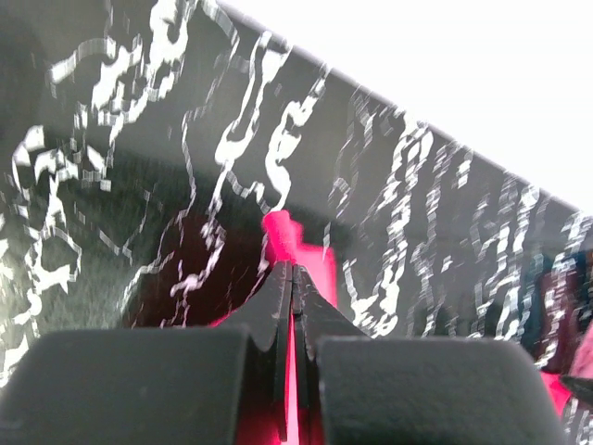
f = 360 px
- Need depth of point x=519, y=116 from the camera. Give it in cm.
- Point x=519, y=116 sits about 43 cm away.
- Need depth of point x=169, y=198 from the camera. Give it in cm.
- Point x=169, y=198 sits about 25 cm away.
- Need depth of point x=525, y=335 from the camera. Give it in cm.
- Point x=525, y=335 sits about 47 cm away.
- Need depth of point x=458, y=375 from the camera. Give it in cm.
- Point x=458, y=375 sits about 3 cm away.
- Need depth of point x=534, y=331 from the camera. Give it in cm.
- Point x=534, y=331 sits about 48 cm away.
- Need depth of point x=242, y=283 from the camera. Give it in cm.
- Point x=242, y=283 sits about 28 cm away.
